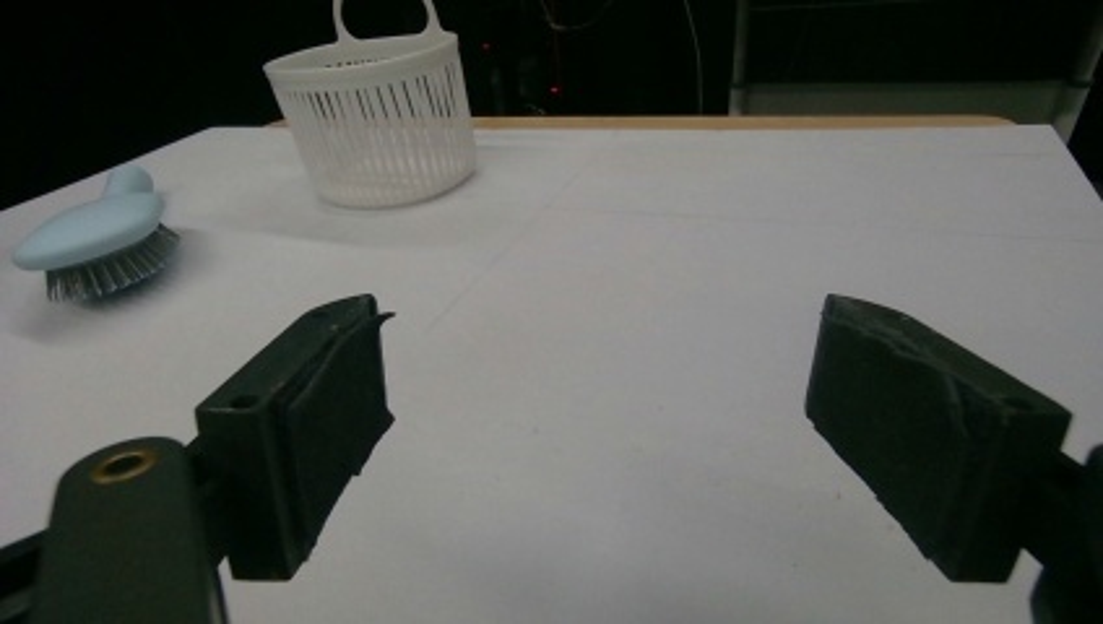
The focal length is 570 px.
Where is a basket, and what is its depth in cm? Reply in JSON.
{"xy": [378, 123], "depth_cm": 35.0}
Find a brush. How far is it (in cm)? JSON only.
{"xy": [94, 248], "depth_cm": 29.4}
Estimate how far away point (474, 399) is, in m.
0.22
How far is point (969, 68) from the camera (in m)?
1.34
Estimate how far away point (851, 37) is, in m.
1.41
